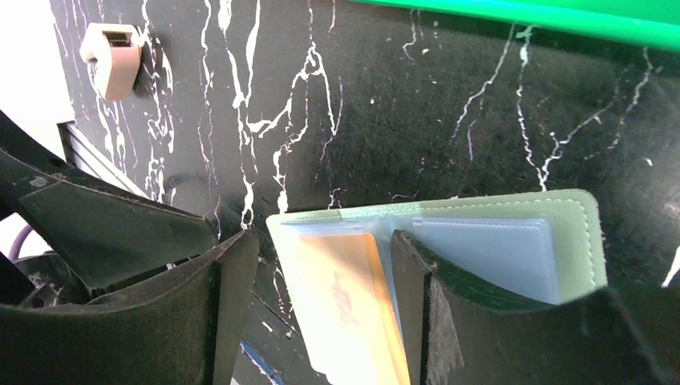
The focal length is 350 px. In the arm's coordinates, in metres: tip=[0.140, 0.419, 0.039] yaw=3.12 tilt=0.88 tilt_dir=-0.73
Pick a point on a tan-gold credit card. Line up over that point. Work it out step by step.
Tan-gold credit card: at (338, 266)
Where the gripper would land: (347, 224)
Error right in the picture ≈ -0.005 m
Error up in the picture ≈ -0.023 m
Picture right, in the arm's axes = (cos(yaw), sin(yaw)) = (cos(3.12), sin(3.12)) = (-1.000, 0.022)
Picture up, in the arm's axes = (-sin(yaw), cos(yaw)) = (-0.022, -1.000)
Move = error right × picture right + error up × picture up = -0.005 × (-1.000, 0.022) + (-0.023) × (-0.022, -1.000) = (0.006, 0.023) m
New position = tip + move = (0.140, 0.419) + (0.006, 0.023) = (0.146, 0.442) m
Length of the move = √(0.006² + 0.023²) = 0.024 m
Lined up already (within 0.02 m)? 0.024 ≥ 0.02, so no
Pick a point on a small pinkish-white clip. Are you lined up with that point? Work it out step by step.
Small pinkish-white clip: at (109, 47)
Where the gripper would land: (347, 224)
Error right in the picture ≈ -0.213 m
Error up in the picture ≈ 0.083 m
Picture right, in the arm's axes = (cos(yaw), sin(yaw)) = (cos(3.12), sin(3.12)) = (-1.000, 0.022)
Picture up, in the arm's axes = (-sin(yaw), cos(yaw)) = (-0.022, -1.000)
Move = error right × picture right + error up × picture up = -0.213 × (-1.000, 0.022) + 0.083 × (-0.022, -1.000) = (0.211, -0.088) m
New position = tip + move = (0.140, 0.419) + (0.211, -0.088) = (0.351, 0.331) m
Length of the move = √(0.211² + (-0.088)²) = 0.229 m
Lined up (within 0.02 m)? 0.229 ≥ 0.02, so no
